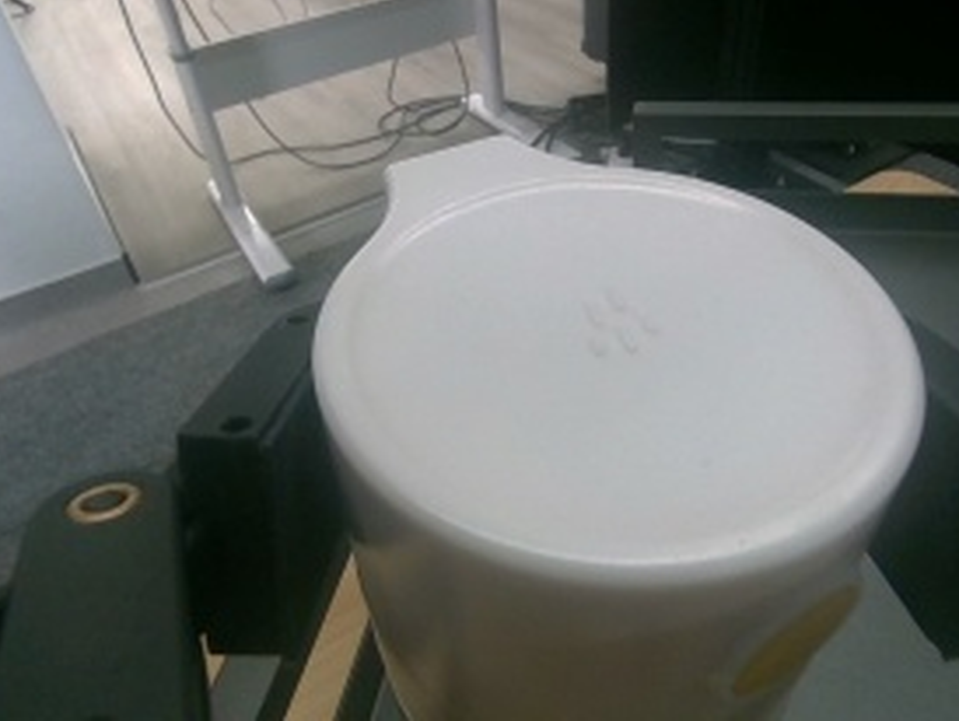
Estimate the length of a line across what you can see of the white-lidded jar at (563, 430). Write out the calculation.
True size ≈ 5.2 cm
Edges: (330, 430), (918, 430)
Size in pixels = 918 - 330 = 588 px
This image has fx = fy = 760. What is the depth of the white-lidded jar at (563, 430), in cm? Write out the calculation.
Depth = focal length · true size / size in pixels = 760 · 5.2 / 588 = 6.7 cm
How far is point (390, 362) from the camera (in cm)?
7.3
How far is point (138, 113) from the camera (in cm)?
246.5
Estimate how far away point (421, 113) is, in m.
2.308
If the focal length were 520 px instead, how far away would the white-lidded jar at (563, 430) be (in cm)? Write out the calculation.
Depth = focal length · true size / size in pixels = 520 · 5.2 / 588 = 4.6 cm
